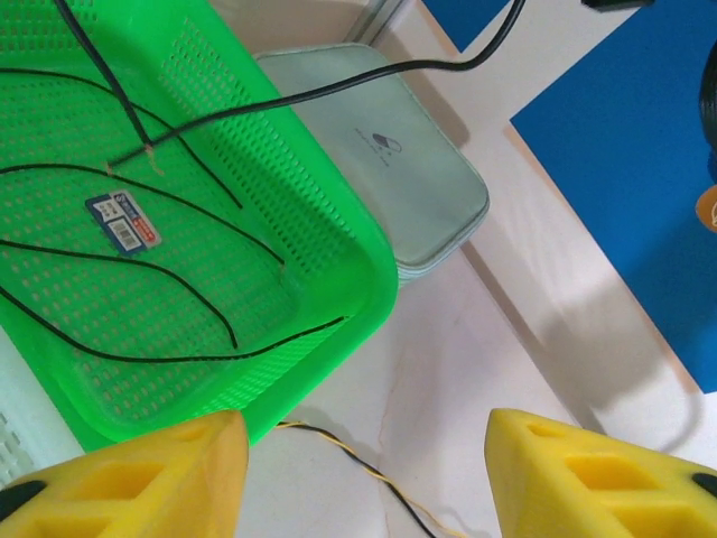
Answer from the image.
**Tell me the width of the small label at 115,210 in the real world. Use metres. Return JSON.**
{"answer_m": 0.033}

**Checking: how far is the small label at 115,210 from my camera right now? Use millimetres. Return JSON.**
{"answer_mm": 346}

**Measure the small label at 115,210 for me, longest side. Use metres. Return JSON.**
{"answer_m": 0.055}

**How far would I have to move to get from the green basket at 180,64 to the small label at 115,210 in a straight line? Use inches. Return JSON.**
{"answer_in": 6.0}

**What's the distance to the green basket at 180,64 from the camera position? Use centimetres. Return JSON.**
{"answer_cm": 39.9}

